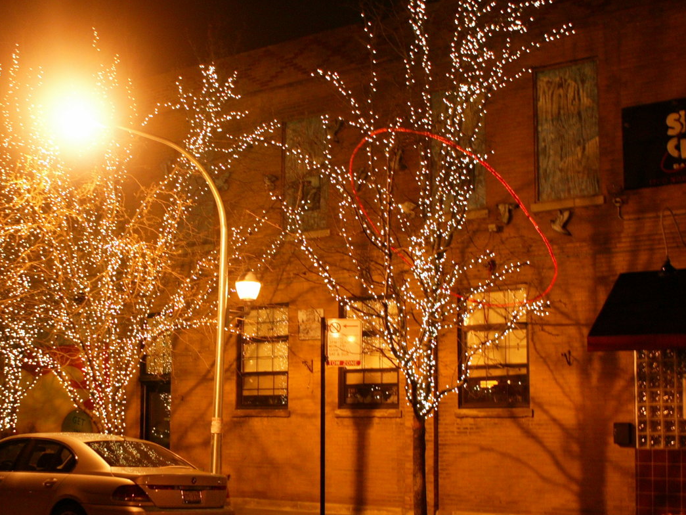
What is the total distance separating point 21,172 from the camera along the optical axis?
60.9 ft

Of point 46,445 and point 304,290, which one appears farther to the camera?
point 304,290

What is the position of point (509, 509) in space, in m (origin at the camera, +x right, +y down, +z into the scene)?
(2.51, 3.83, 16.56)

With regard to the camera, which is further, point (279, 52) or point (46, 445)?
point (279, 52)

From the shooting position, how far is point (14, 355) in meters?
20.3

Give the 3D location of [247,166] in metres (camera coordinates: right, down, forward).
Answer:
(-1.78, -1.69, 20.19)

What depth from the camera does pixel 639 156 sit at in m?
16.2

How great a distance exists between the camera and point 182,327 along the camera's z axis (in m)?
19.5

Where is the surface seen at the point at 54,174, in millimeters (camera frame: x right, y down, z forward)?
(-4937, -1421, 18369)

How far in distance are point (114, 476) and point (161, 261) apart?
692 cm

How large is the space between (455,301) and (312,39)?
5.98 metres

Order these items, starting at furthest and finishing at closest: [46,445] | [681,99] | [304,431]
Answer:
1. [304,431]
2. [681,99]
3. [46,445]

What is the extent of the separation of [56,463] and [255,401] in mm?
7177

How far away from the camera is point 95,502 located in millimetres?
12249

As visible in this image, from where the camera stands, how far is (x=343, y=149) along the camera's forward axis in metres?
18.7

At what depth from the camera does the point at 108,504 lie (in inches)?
478

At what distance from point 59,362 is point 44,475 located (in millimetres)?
8156

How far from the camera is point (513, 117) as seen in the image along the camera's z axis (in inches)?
682

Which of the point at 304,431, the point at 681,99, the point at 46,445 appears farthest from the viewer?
the point at 304,431

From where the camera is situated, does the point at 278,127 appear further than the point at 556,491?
Yes

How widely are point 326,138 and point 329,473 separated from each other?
5824 millimetres

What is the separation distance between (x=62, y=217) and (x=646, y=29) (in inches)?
385

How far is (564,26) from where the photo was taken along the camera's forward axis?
56.1 feet
